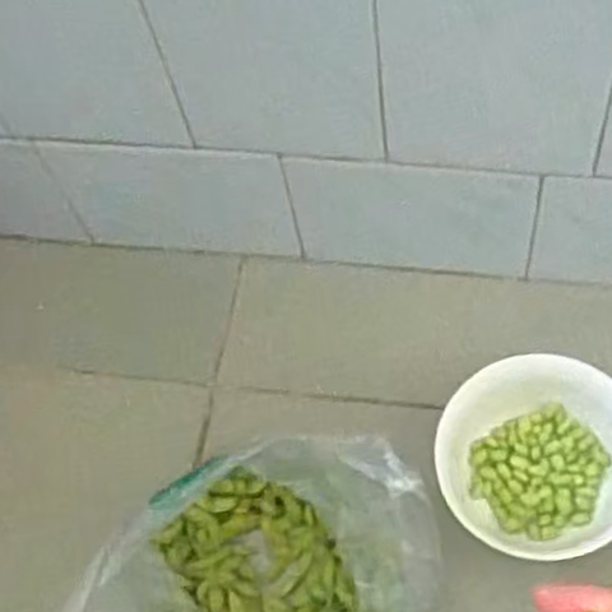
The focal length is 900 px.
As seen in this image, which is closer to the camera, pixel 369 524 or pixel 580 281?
pixel 369 524

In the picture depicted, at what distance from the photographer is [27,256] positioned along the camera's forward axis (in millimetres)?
834

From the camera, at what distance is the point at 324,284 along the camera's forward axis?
2.576 feet

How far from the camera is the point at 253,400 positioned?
760mm

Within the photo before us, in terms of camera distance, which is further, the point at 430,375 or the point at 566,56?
the point at 430,375

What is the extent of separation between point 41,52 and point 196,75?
0.112 meters

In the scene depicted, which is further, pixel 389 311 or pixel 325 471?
pixel 389 311

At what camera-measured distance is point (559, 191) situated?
0.663 m

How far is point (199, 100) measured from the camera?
0.658 metres

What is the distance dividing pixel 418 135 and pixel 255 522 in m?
0.314

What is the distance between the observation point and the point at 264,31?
0.590 meters

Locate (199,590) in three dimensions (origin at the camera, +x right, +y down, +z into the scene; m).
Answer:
(-0.077, 0.208, 0.663)

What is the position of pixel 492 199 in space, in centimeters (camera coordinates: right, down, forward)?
(14.4, -8.2, 68.8)

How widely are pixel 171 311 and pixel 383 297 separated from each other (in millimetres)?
187

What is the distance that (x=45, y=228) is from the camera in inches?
32.82

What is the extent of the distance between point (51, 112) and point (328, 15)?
0.254 meters

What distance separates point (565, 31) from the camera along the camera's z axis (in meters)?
0.534

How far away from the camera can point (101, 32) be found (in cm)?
62.1

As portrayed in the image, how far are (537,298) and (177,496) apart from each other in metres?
0.341

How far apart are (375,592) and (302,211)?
12.16 inches

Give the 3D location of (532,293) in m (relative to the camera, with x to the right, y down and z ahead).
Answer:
(0.192, -0.010, 0.757)

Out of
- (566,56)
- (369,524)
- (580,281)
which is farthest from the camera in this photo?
(580,281)

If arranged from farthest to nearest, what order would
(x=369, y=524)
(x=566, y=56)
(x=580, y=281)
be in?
(x=580, y=281)
(x=369, y=524)
(x=566, y=56)
